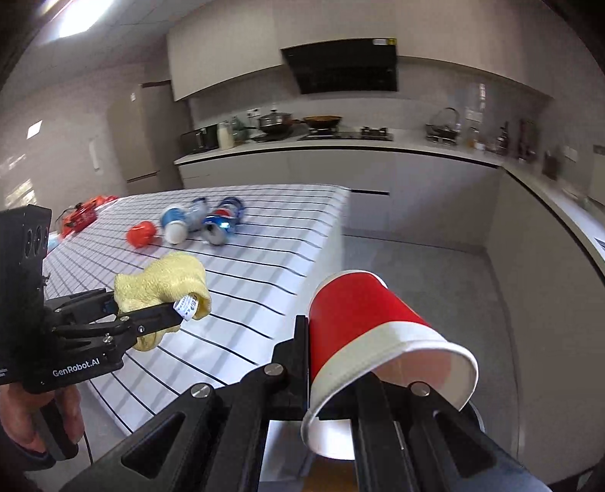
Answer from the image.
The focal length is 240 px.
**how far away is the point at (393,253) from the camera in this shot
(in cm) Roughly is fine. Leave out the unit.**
167

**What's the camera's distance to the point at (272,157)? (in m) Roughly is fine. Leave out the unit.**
1.73

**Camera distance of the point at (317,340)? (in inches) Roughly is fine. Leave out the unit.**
4

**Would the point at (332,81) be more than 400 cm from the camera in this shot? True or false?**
False

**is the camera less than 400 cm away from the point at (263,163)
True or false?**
True

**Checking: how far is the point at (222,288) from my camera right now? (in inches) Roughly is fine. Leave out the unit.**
13

